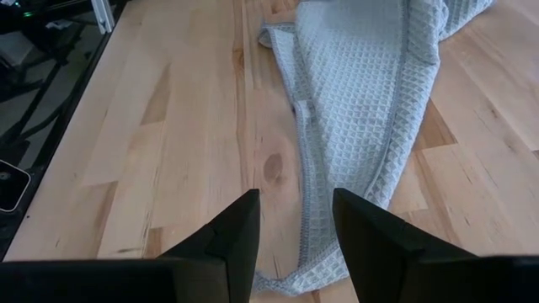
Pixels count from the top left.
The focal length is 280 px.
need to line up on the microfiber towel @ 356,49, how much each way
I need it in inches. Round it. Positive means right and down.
[+3, -2]

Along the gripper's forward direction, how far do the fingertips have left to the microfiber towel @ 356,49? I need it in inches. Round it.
8

